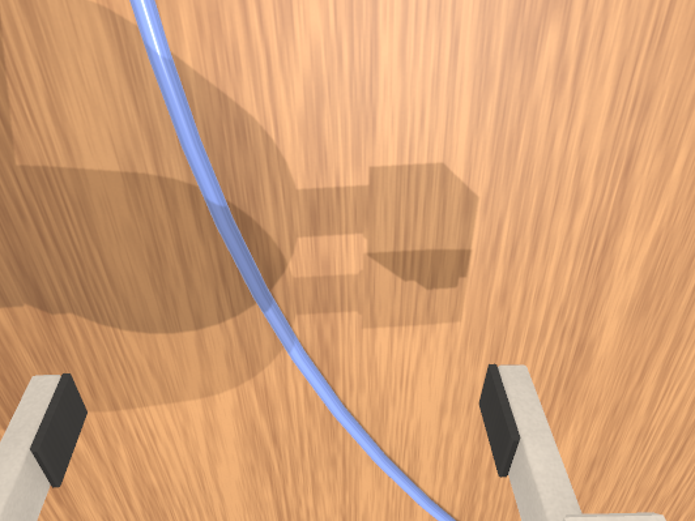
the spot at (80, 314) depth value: 15 cm
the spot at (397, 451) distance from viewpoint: 21 cm
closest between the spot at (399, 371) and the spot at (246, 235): the spot at (246, 235)
